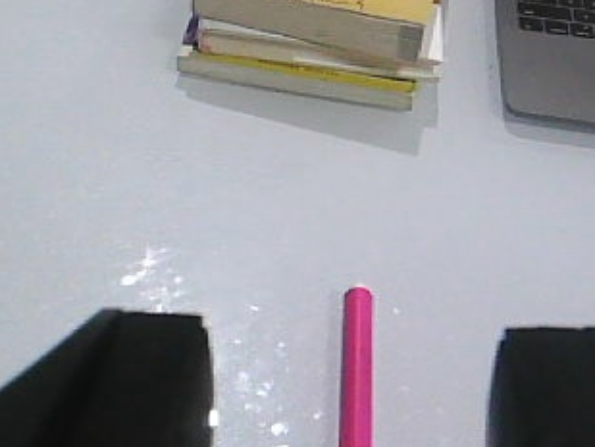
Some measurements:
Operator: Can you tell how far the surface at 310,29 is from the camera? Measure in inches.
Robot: 22.7
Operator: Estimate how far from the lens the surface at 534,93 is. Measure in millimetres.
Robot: 615
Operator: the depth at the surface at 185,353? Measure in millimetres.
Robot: 109
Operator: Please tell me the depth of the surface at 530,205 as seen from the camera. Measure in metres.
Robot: 0.558
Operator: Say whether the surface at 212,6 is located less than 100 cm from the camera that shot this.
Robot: yes
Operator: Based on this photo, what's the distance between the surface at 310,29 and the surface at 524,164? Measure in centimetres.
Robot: 15.8
